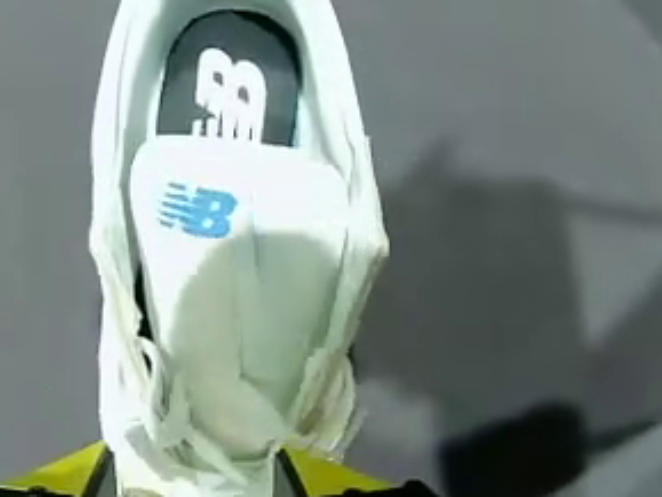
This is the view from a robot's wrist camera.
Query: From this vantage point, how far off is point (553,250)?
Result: 254mm
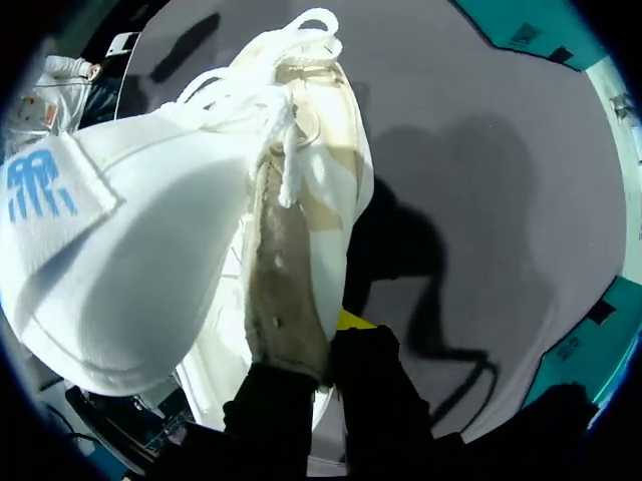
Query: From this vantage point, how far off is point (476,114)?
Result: 131mm
